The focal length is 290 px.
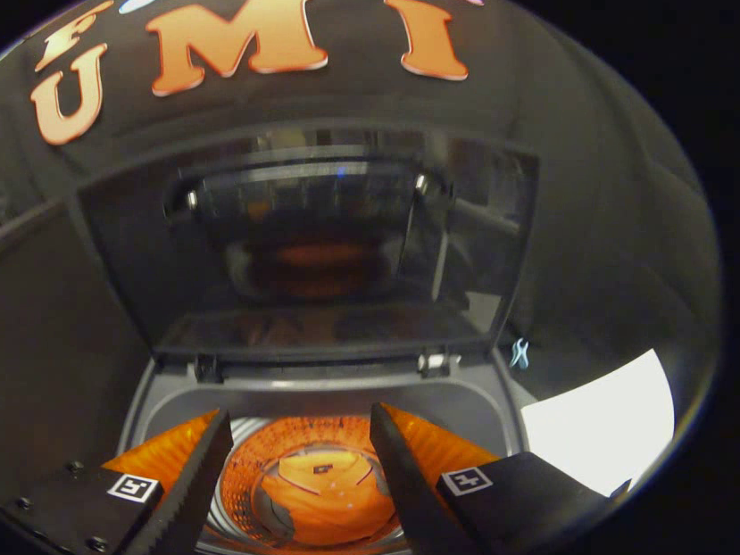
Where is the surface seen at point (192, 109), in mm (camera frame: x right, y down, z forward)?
(-334, -421, 412)

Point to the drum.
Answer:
(255, 467)

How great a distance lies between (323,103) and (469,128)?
0.34m

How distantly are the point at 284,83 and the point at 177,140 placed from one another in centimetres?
27.0

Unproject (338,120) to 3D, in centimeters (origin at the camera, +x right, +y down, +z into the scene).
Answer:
(-4.1, -37.4, 50.9)

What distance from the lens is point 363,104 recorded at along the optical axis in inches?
19.56

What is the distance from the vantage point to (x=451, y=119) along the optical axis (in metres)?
0.55

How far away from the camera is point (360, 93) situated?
479 mm

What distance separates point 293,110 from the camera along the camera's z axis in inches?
18.72

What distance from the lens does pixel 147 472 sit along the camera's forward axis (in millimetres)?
57

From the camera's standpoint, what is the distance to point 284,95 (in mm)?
450

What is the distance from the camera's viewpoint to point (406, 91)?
490 mm

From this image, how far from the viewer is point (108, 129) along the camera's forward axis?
1.183ft

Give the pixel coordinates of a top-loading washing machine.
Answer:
[310,395]

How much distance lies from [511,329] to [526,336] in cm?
11.8
